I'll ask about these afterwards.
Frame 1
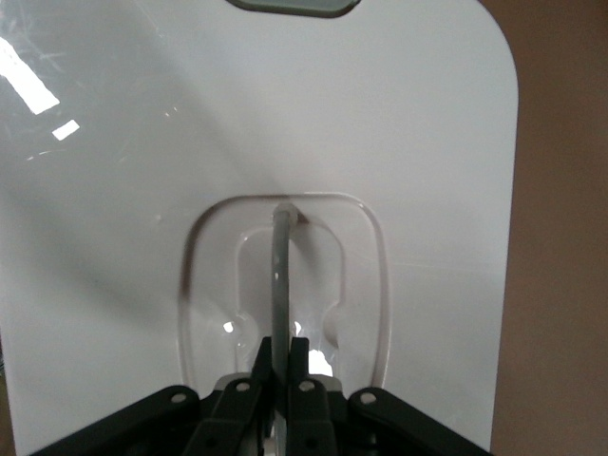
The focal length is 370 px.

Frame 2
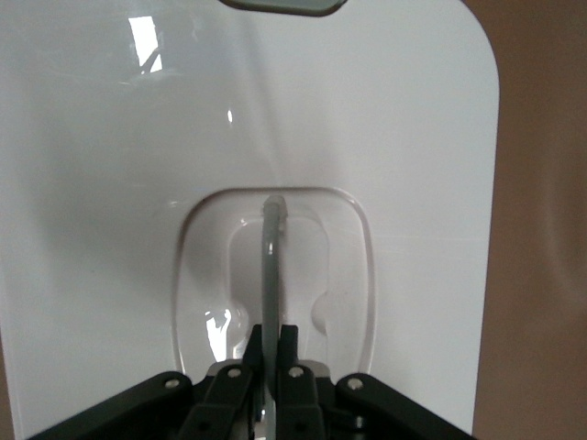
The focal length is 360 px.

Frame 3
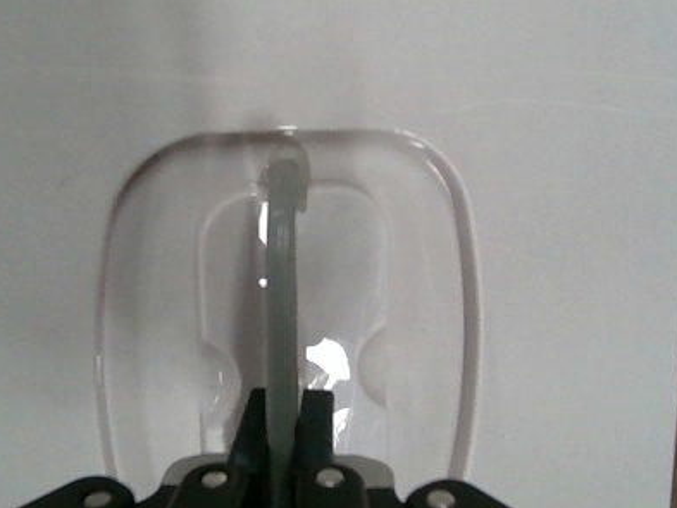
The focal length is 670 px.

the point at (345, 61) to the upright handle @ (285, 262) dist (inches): 2.2
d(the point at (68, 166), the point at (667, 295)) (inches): 7.0
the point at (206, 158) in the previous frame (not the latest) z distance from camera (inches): 6.1
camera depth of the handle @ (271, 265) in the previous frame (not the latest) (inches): 5.7
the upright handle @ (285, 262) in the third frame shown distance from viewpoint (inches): 6.7
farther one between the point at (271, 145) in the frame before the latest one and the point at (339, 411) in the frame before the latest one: point at (271, 145) in the frame before the latest one
